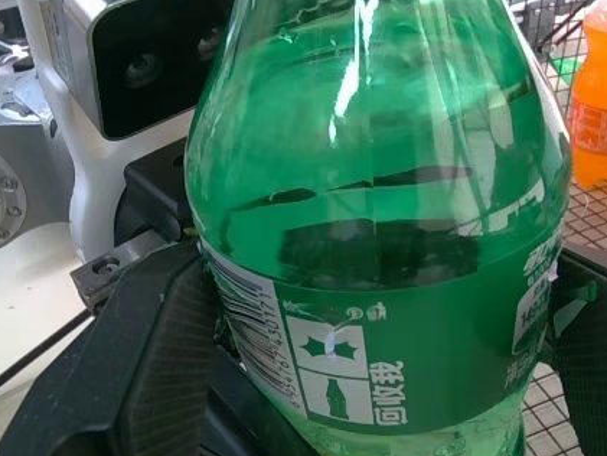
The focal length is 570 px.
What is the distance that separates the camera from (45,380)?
0.207 feet

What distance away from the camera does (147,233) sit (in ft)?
0.436

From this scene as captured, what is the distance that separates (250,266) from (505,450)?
6.5cm

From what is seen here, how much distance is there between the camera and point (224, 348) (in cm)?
10.5

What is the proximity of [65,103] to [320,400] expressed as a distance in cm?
9.1

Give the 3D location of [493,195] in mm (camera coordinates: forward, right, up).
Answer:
(68, 23, 4)

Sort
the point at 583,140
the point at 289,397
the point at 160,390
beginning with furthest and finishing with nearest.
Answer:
the point at 583,140 > the point at 289,397 > the point at 160,390

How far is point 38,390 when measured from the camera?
0.062 meters

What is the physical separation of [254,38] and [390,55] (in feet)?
0.063

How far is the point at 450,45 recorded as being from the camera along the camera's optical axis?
0.226ft

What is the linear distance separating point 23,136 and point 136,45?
0.380 feet

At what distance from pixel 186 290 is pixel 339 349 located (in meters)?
0.023

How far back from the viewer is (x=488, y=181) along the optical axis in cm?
6.8

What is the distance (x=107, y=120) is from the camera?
0.389 feet

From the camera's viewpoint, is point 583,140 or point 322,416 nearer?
point 322,416

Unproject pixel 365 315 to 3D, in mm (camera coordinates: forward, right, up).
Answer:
(70, 8, -11)

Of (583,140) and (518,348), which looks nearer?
(518,348)

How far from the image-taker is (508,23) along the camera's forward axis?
0.074 meters

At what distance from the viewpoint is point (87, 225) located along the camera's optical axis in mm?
149

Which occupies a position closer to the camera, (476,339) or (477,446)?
(476,339)

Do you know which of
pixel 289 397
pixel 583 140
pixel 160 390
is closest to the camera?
pixel 160 390

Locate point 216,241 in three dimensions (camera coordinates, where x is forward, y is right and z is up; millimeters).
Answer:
(78, -12, -2)

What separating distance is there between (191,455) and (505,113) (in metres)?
0.060
